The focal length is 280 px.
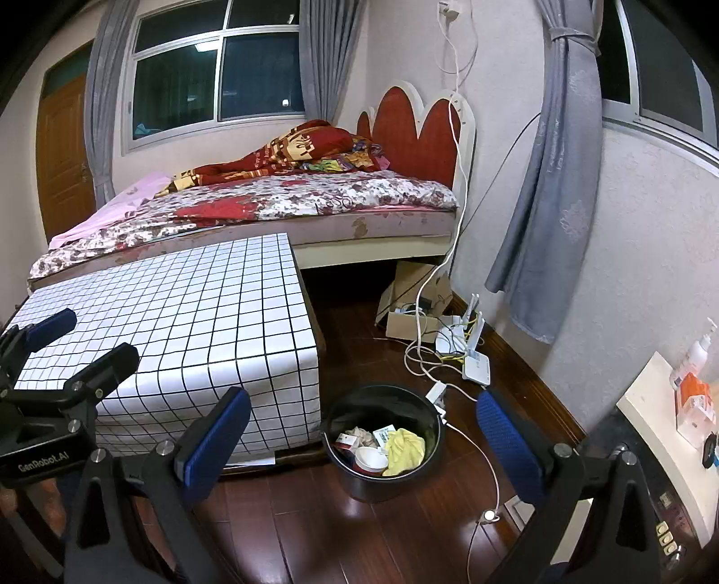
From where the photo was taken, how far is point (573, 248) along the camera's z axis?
20.06 inches

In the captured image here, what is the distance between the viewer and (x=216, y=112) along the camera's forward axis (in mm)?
1574

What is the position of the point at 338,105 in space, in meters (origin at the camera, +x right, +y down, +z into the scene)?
(-0.194, -1.678, 1.813)

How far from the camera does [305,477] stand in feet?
2.01

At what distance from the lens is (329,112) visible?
1.81 m

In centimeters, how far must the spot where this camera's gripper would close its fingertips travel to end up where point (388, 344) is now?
95.6

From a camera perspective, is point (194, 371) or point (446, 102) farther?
point (446, 102)

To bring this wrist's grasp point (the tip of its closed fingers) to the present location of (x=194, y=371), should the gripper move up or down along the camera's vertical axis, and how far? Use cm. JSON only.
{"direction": "down", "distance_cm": 5.6}

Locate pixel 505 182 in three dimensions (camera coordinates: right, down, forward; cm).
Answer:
(52.8, -46.6, 83.5)

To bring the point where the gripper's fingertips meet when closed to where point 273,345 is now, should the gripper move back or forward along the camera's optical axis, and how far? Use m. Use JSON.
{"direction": "forward", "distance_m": 0.267}

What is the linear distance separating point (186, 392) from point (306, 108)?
7.320 ft

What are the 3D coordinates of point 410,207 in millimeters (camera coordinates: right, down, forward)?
(188, -396, 1004)

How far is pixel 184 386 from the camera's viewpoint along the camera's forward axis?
1.120 ft

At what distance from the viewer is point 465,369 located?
35.24 inches

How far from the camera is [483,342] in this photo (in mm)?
1074

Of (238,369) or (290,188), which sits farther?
(290,188)

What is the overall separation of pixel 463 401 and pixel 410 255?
618 millimetres

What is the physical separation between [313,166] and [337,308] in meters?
0.89

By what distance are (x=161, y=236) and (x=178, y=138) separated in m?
1.63

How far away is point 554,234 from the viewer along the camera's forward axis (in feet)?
1.77

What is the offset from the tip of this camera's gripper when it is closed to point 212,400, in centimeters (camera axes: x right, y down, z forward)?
(-23.6, 10.6, 24.3)

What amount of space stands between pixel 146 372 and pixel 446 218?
1.12 metres

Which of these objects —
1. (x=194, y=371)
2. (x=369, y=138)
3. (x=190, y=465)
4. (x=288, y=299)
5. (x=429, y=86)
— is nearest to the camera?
(x=190, y=465)

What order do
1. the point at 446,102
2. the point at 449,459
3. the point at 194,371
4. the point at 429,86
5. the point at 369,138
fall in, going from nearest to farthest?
1. the point at 194,371
2. the point at 449,459
3. the point at 446,102
4. the point at 429,86
5. the point at 369,138

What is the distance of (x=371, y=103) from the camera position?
5.578 feet

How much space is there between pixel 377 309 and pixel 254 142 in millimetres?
1739

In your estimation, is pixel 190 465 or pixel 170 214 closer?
pixel 190 465
